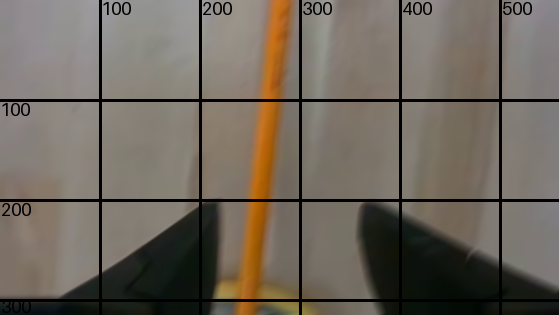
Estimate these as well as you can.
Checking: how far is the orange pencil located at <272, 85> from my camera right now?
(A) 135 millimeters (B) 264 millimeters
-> (A)
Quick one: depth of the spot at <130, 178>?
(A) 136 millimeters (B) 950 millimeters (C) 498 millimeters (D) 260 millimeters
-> (A)
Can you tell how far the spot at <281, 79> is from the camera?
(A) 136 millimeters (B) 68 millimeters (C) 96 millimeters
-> (A)
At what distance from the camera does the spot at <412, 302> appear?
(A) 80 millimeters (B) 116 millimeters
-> (A)
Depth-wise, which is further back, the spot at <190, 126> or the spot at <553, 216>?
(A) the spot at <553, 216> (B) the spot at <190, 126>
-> (A)
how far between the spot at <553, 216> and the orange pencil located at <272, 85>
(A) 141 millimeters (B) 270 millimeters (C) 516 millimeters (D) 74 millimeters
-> (A)
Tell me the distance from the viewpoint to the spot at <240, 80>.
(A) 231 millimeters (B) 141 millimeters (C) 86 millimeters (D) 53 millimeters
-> (B)
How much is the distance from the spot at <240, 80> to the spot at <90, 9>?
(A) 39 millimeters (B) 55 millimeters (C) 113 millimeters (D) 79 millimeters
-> (B)
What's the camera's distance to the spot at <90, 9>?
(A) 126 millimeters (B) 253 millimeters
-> (A)
